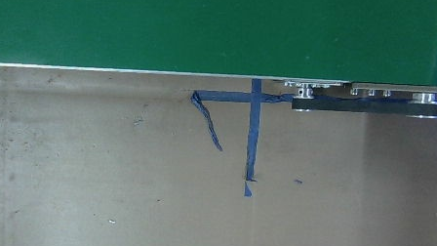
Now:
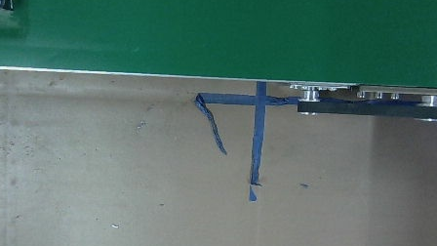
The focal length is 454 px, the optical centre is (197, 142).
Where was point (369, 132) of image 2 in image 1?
[362, 129]
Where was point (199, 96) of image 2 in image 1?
[195, 93]
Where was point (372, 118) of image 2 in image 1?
[365, 115]
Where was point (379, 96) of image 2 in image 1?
[372, 93]
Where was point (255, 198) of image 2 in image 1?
[250, 194]
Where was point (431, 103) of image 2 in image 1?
[422, 101]
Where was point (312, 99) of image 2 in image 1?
[306, 96]
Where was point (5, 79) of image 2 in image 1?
[4, 76]
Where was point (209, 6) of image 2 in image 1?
[205, 4]
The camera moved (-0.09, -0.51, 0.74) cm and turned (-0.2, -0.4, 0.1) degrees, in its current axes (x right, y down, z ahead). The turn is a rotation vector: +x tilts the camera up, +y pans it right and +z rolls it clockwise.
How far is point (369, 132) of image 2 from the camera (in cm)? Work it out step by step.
In image 1: (362, 129)
Lens distortion: small
Without the rotation = (362, 129) rotated by (0.2, 0.4, -0.1) degrees = (366, 127)
Disparity in y = 127 - 132 = -5 px, too small to triangulate
Depth by eye ~ 45.4 cm
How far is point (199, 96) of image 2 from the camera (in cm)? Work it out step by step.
In image 1: (195, 93)
Lens distortion: small
Without the rotation = (195, 93) rotated by (0.2, 0.4, -0.1) degrees = (198, 91)
Disparity in y = 91 - 96 = -5 px, too small to triangulate
Depth by eye ~ 45.1 cm
